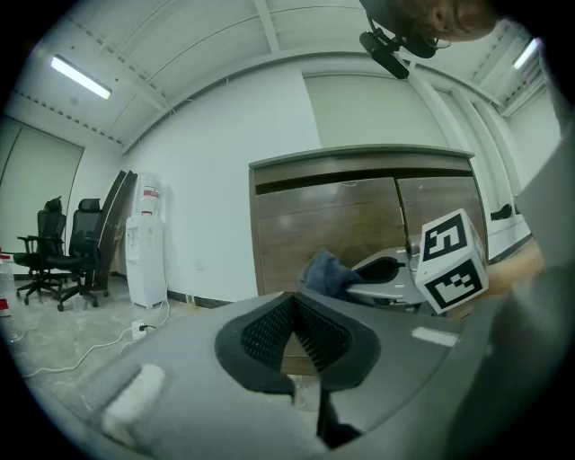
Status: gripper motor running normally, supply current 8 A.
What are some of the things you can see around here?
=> Office chairs, water dispenser, wooden cabinet, blue cloth, gripper, person
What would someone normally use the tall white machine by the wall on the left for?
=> It looks like a water dispenser, which is used for getting drinking water.
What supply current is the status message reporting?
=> The reported supply current is 8 A.
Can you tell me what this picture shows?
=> It is a wide-angle view of a white-walled room from a gripper, with furniture in the background and a person leaning in at the right.
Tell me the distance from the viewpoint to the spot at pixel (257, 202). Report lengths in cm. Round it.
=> 33 centimetres
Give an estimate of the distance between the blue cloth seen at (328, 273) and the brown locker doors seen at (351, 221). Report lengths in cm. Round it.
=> 16 centimetres
